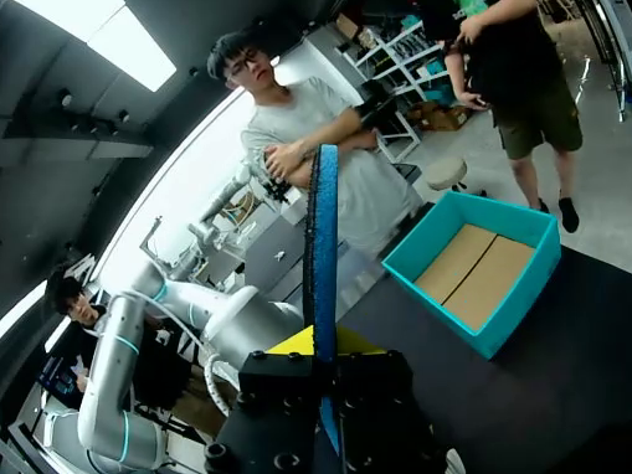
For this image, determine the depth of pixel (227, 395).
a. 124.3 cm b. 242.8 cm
a

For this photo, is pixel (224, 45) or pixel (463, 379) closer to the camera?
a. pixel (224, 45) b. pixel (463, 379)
b

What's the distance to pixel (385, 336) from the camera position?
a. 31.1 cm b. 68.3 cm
b

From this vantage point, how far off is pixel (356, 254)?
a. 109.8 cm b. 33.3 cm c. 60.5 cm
a

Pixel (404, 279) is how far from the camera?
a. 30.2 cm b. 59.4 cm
b

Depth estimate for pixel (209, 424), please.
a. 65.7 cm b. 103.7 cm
b

